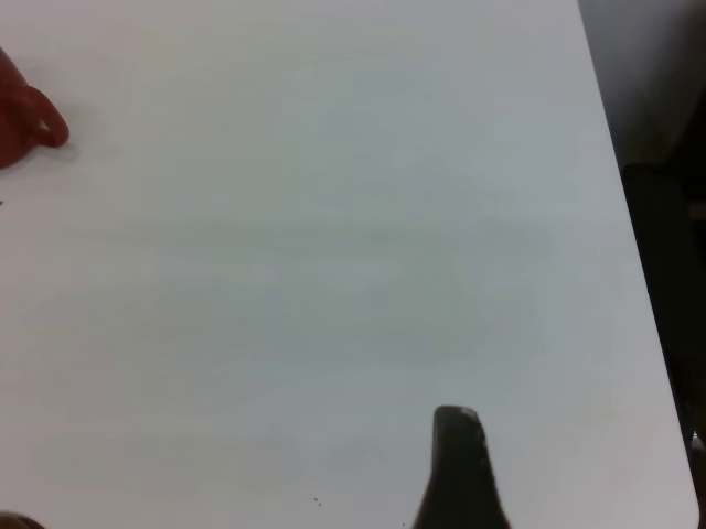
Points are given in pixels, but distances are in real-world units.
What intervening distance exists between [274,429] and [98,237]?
0.701ft

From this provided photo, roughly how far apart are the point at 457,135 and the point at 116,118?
301mm

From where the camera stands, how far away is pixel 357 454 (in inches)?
18.01

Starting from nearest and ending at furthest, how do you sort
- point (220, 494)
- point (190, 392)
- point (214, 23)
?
point (220, 494) < point (190, 392) < point (214, 23)

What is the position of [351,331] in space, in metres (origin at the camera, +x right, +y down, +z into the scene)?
(0.003, 0.046, 0.501)

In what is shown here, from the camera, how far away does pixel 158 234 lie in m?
0.54

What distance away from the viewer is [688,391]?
89.8 cm

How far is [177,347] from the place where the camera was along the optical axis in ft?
1.62

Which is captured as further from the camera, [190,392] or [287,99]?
[287,99]

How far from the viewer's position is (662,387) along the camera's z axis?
1.583ft

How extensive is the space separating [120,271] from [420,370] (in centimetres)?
24.3

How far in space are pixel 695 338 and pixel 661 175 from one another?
1.065 feet

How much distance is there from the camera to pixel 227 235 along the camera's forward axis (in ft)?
1.77

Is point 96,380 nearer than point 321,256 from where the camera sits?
Yes

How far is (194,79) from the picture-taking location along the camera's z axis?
2.035 ft

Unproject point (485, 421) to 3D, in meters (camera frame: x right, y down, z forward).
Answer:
(0.097, 0.106, 0.469)

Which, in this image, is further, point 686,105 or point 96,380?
point 686,105

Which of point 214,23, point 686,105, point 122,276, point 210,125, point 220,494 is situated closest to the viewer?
point 220,494

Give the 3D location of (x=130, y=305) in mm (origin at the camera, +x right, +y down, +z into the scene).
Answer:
(-163, 27, 509)

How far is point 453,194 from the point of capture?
561mm

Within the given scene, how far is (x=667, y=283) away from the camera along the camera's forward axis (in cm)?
99.0

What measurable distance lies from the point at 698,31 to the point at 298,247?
865 mm

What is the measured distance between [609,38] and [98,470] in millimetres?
986
